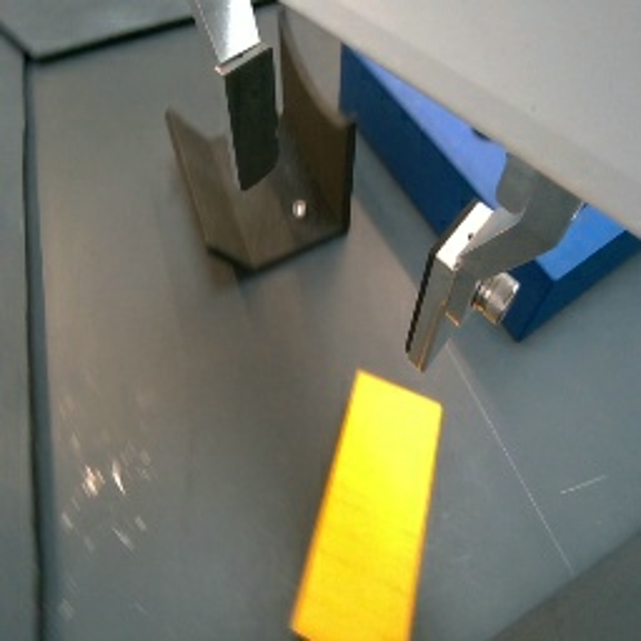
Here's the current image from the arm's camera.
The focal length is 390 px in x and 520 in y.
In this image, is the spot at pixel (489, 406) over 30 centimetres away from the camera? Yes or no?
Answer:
no
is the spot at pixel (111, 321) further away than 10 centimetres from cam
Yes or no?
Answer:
yes
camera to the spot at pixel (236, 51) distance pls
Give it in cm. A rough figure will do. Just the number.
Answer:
13
